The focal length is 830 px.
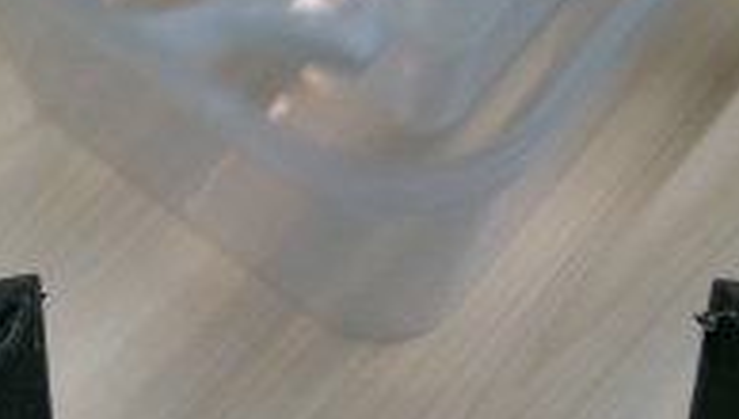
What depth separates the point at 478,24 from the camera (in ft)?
0.994

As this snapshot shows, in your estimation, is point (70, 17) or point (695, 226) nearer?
point (70, 17)

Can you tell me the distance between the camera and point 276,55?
0.970 ft

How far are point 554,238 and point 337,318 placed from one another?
7.3 cm

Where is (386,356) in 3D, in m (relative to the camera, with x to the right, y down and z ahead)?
(0.005, 0.044, 0.244)

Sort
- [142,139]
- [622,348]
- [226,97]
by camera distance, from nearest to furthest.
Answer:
[226,97] → [622,348] → [142,139]

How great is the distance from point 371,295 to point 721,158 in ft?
0.404

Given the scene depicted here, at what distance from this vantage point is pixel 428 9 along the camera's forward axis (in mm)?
306

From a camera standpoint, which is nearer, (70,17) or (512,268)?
(70,17)

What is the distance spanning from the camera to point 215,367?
24.1cm

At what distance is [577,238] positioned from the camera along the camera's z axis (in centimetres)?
26.4

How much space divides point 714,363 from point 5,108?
0.258m

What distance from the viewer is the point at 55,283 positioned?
0.253 m

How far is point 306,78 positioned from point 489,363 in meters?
0.117

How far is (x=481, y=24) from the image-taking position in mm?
303

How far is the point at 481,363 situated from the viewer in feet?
0.801

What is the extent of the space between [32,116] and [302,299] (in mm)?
118

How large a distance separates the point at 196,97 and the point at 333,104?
0.114 m

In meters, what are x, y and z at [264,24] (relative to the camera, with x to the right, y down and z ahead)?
(-0.038, -0.066, 0.302)

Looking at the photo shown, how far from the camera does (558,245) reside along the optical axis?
0.861ft

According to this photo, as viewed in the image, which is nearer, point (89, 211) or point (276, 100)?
point (89, 211)

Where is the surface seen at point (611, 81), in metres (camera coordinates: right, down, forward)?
(0.081, -0.042, 0.292)

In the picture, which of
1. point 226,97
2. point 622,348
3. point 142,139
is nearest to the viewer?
point 226,97
